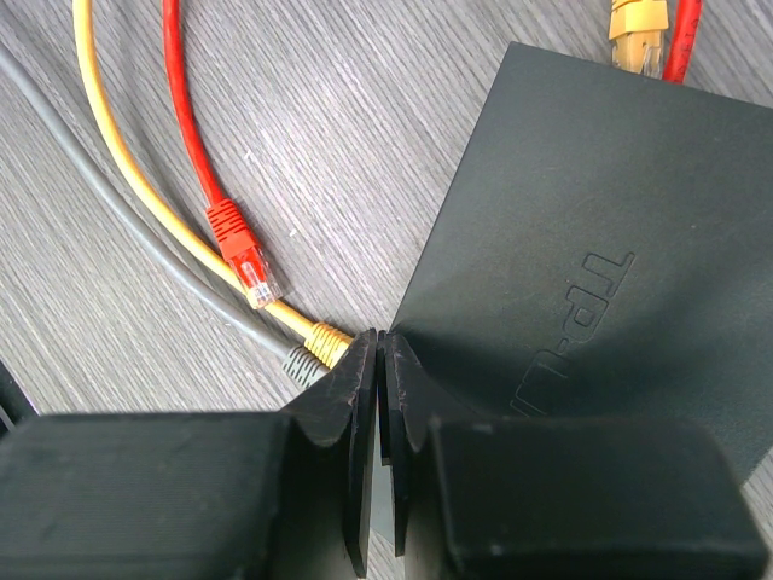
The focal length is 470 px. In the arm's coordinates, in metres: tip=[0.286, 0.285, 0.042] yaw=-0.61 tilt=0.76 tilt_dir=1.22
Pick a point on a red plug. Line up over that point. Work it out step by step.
Red plug: at (239, 248)
Going straight down, the gripper lands at: (399, 325)
Offset right in the image ~ -0.061 m
Offset up in the image ~ 0.028 m
Image right, in the arm's axes = (cos(yaw), sin(yaw)) = (cos(-0.61), sin(-0.61)) = (0.820, -0.573)
Image up, in the arm's axes = (-sin(yaw), cos(yaw)) = (0.573, 0.820)
Move = offset right * image right + offset up * image up = -0.061 * (0.820, -0.573) + 0.028 * (0.573, 0.820) = (-0.034, 0.058) m
Target = tip + move = (0.286, 0.285) + (-0.034, 0.058) = (0.252, 0.343) m
Distance to move = sqrt((-0.034)**2 + 0.058**2) = 0.067 m
Lined up already (within 0.02 m)? 0.067 >= 0.02, so no
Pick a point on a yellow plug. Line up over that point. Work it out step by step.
Yellow plug: at (640, 21)
Going straight down, the gripper lands at: (399, 325)
Offset right in the image ~ 0.073 m
Offset up in the image ~ 0.096 m
Image right, in the arm's axes = (cos(yaw), sin(yaw)) = (cos(-0.61), sin(-0.61)) = (0.820, -0.573)
Image up, in the arm's axes = (-sin(yaw), cos(yaw)) = (0.573, 0.820)
Move = offset right * image right + offset up * image up = 0.073 * (0.820, -0.573) + 0.096 * (0.573, 0.820) = (0.115, 0.037) m
Target = tip + move = (0.286, 0.285) + (0.115, 0.037) = (0.401, 0.322) m
Distance to move = sqrt(0.115**2 + 0.037**2) = 0.121 m
Lined up already (within 0.02 m)? 0.121 >= 0.02, so no
